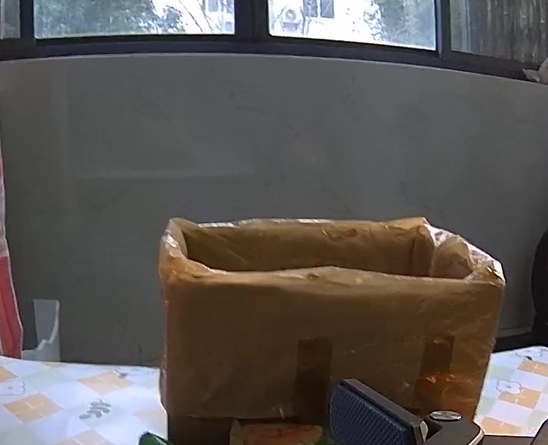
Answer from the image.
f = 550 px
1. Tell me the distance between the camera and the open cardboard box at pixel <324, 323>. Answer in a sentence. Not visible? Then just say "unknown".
The image puts the open cardboard box at pixel <324, 323> at a depth of 42 cm.
